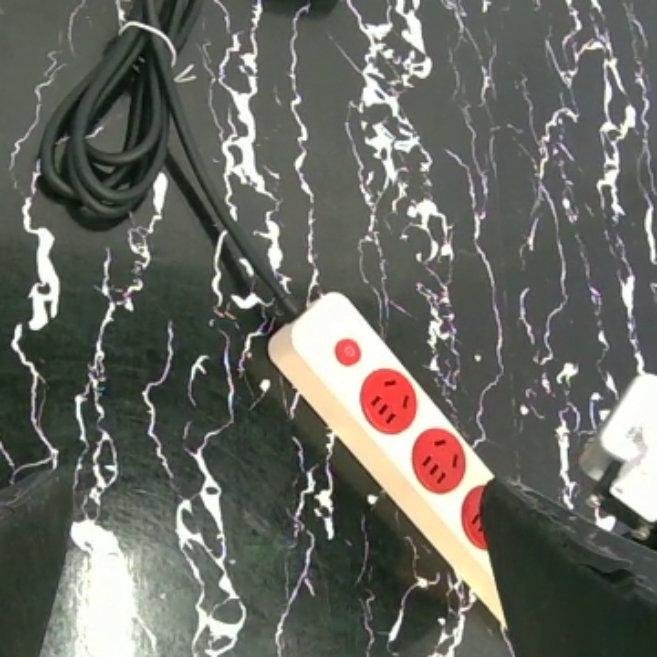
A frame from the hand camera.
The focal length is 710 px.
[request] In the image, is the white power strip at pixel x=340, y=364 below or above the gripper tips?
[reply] above
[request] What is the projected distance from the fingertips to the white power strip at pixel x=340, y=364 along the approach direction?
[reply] about 18.2cm
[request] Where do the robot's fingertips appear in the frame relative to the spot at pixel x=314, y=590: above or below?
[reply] above
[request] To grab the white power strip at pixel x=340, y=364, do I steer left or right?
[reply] right
